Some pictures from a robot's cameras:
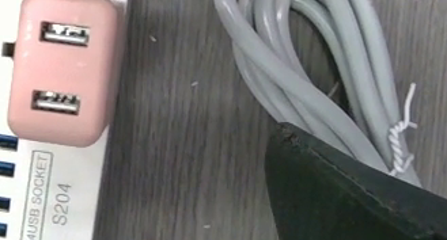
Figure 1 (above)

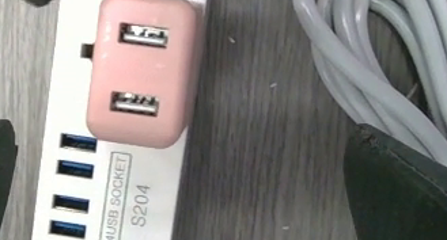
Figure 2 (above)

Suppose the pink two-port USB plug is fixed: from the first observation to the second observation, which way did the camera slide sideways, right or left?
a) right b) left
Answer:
b)
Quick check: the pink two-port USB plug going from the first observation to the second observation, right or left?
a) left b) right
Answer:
b)
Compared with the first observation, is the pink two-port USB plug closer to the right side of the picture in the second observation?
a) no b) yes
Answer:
b)
